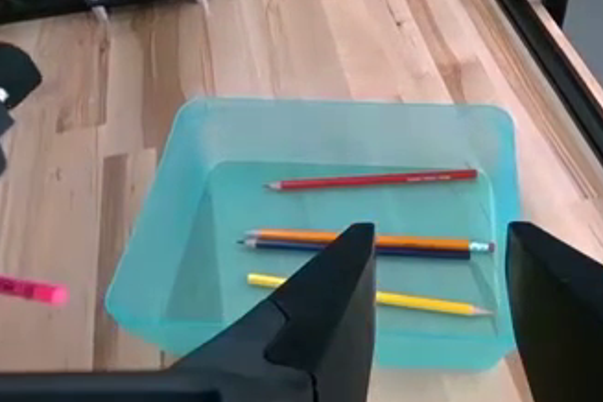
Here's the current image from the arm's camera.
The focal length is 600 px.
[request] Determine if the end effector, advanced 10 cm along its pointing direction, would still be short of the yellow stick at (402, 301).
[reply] Yes.
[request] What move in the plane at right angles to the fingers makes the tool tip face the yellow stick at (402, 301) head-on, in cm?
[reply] 0.4 cm to the left; 19.7 cm down.
